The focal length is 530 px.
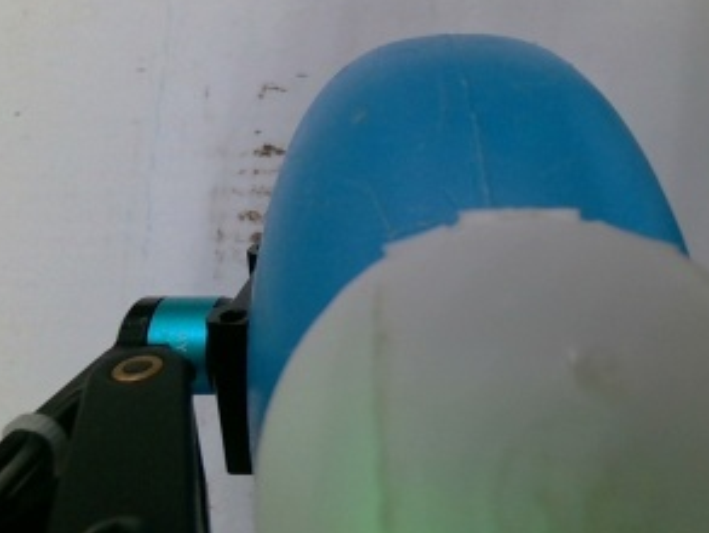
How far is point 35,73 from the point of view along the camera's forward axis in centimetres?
29.7

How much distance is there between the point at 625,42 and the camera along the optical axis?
25.6 centimetres

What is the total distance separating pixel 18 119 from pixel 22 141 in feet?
0.041

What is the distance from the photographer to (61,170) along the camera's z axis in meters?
0.292

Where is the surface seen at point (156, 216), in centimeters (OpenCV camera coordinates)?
(-10.3, -2.6, 28.3)

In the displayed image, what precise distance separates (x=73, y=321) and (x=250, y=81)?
0.155 m

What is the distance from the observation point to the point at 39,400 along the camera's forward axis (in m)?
0.284

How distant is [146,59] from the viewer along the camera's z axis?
0.952ft

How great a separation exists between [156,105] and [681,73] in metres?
0.274

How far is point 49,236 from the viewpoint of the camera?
29.0 centimetres

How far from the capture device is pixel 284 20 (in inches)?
11.07

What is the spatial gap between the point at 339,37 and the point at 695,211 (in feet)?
0.665

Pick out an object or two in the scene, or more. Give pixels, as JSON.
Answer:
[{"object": "white cap", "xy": [543, 393]}]

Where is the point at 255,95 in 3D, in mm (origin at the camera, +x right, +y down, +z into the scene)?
(-52, -90, 281)

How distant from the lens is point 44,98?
29.6 cm
